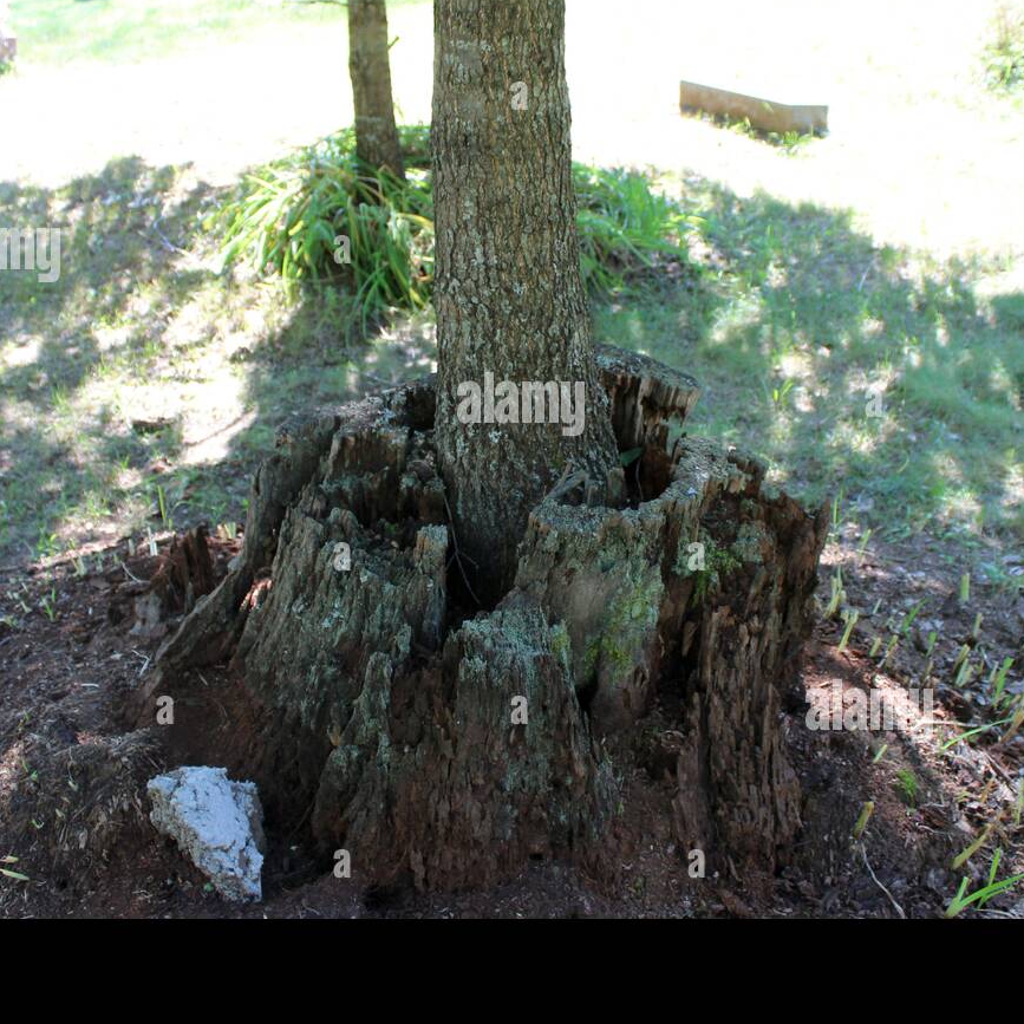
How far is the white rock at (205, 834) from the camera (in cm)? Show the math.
Edge pixels: (224, 768), (224, 899)
Real size ≈ 32.2 cm
Size in pixels = 899 - 768 = 131 px
Focal length ≈ 1090 px
Depth = focal length · real size / size in pixels = 1090 · 32.2 / 131 = 267.9 cm
